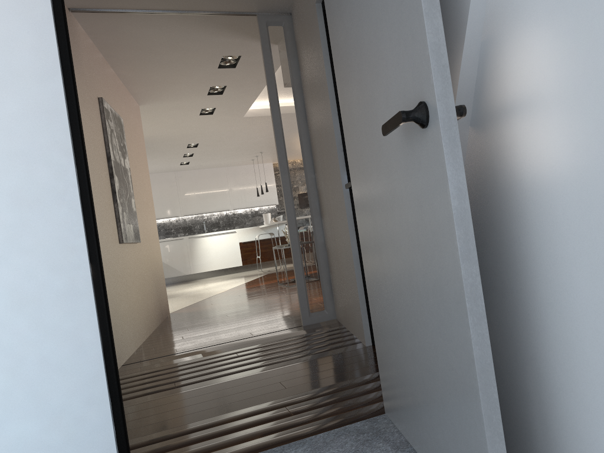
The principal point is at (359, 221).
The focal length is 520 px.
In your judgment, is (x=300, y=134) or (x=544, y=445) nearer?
(x=544, y=445)

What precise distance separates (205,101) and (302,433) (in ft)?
17.4

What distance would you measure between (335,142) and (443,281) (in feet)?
6.77

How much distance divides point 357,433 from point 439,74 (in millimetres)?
1326

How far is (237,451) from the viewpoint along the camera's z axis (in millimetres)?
1854

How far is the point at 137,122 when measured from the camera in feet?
19.2

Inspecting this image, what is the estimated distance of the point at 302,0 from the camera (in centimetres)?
358

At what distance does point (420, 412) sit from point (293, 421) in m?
0.74

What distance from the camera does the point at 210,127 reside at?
7.90m

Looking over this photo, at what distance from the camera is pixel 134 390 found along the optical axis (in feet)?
9.49

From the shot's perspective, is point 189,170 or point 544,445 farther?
point 189,170

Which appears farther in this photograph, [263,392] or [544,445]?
[263,392]

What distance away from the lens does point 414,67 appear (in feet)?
3.87

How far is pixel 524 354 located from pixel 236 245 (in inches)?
439

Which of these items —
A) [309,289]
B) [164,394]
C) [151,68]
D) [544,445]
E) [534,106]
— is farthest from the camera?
[151,68]

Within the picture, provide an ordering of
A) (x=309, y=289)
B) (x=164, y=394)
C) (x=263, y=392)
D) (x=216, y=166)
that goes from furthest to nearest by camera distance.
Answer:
(x=216, y=166), (x=309, y=289), (x=164, y=394), (x=263, y=392)

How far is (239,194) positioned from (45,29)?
1092 centimetres

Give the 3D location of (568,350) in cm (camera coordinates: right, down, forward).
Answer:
(43, 26, 106)

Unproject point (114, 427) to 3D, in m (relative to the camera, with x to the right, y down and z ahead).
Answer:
(-0.77, 0.65, 1.63)

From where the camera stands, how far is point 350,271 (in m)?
3.27

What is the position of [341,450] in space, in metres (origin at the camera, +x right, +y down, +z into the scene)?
(-0.06, 0.77, 1.74)

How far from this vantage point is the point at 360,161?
180 cm

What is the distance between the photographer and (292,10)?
4.12 meters
